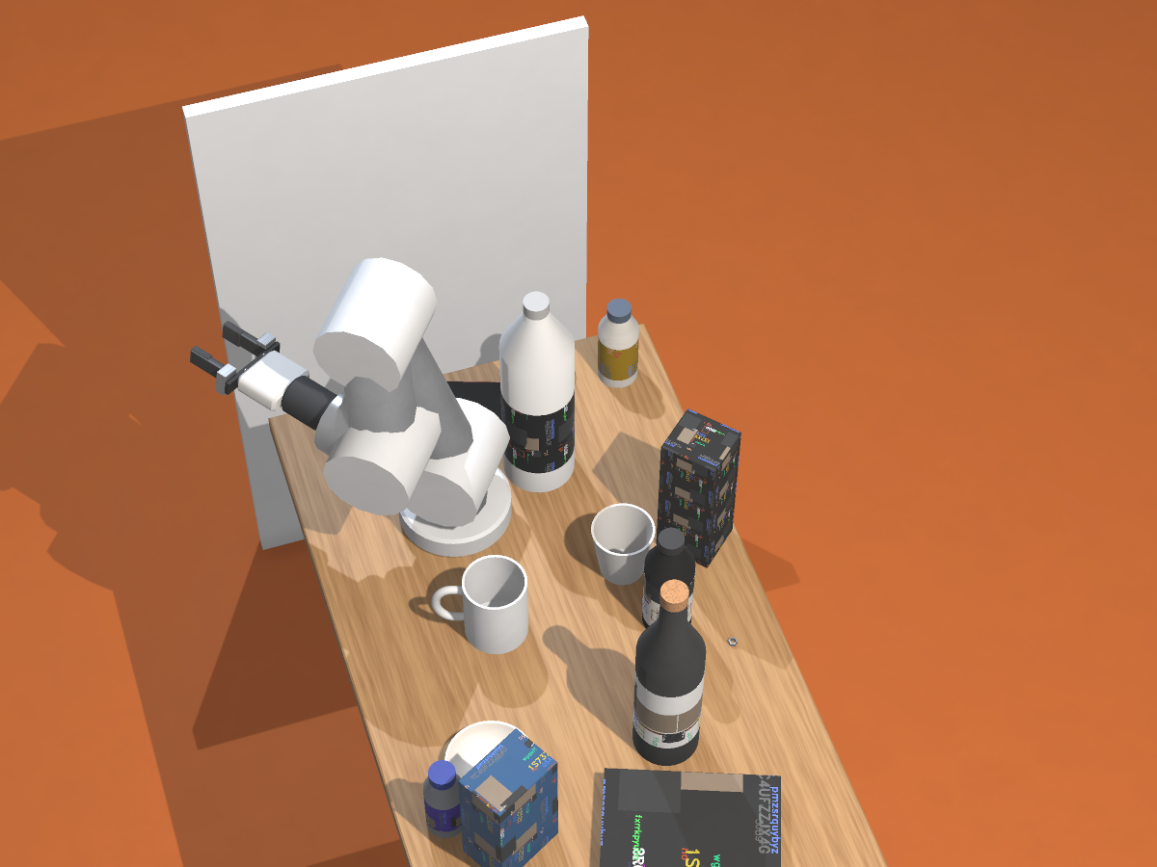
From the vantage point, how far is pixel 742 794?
8.835 feet

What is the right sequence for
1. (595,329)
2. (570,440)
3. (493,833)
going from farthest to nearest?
(595,329)
(570,440)
(493,833)

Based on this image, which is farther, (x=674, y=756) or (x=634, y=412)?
(x=634, y=412)

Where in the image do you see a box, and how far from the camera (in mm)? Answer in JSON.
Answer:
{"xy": [699, 484], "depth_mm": 2787}

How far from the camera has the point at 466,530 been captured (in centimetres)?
290.0

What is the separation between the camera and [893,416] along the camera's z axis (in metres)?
3.879

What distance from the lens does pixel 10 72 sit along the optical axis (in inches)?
171.03

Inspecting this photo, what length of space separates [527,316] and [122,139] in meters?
1.705

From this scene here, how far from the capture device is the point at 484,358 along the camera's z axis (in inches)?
138.91

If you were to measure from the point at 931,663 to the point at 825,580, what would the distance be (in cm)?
20.9

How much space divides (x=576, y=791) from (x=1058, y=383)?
1.505m

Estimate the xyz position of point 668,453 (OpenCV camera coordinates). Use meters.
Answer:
(0.103, 0.023, 2.774)

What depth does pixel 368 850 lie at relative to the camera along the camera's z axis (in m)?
3.410

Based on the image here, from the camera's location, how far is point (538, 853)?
8.791 ft

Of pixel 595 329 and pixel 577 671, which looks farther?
pixel 595 329

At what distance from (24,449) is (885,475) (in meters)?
1.360

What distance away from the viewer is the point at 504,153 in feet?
10.512

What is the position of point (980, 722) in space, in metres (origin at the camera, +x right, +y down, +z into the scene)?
(0.587, 0.422, 3.538)
